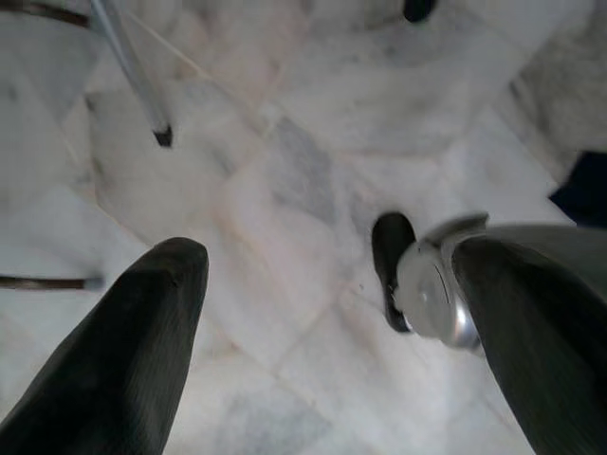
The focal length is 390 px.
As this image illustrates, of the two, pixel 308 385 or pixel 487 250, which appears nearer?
pixel 487 250

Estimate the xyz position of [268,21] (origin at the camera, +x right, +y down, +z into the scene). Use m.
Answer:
(-0.064, -0.337, 0.636)

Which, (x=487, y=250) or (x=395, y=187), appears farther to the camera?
(x=395, y=187)

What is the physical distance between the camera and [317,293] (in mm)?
641

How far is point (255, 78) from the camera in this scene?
64.1 centimetres

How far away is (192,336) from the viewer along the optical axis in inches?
3.55

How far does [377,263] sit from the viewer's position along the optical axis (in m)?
0.60

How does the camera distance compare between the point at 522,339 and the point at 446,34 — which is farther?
the point at 446,34

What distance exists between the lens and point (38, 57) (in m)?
0.71

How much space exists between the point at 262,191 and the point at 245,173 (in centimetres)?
4.1

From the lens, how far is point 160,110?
0.62 m

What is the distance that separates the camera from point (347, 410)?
63.8cm

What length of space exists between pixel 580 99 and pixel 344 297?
0.47 metres

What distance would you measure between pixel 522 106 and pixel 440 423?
51.5cm

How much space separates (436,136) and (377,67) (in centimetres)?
14.4

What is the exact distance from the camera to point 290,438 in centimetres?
65.0

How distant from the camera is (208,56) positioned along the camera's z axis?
650 mm

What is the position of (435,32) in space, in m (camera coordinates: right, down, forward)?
(0.201, -0.305, 0.609)

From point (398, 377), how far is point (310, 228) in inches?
11.00

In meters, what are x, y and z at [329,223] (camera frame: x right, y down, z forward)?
(0.035, -0.006, 0.636)

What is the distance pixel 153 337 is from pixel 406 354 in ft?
2.04
